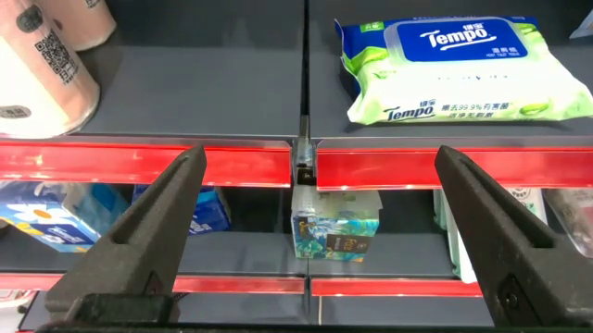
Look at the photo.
Prompt: Depth to the surface at 278,193, please.
A: 31.6 cm
B: 68.6 cm
Response: B

Prompt: How far would I have to move to get from the surface at 278,193 to the surface at 29,249 in a straight line?
A: 57.1 cm
B: 40.4 cm
Response: A

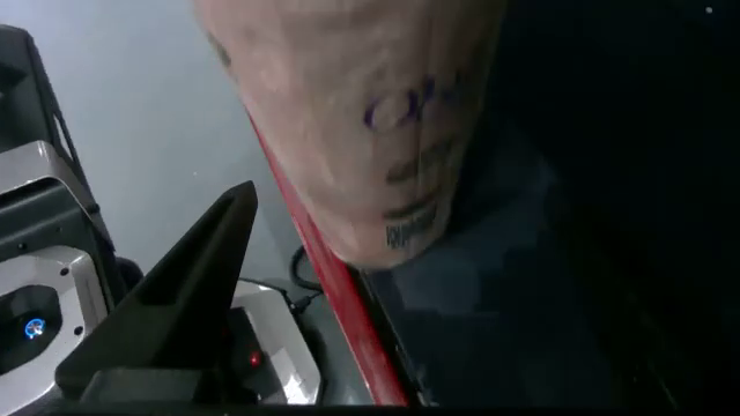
Prompt: Depth to the surface at 501,223, please.
A: 33.3 cm
B: 22.2 cm
C: 14.8 cm
Response: B

Prompt: How far would I have to move to get from the surface at 501,223 to the surface at 693,130 in a straight line?
A: 12.9 cm
B: 3.2 cm
C: 6.4 cm
Response: A

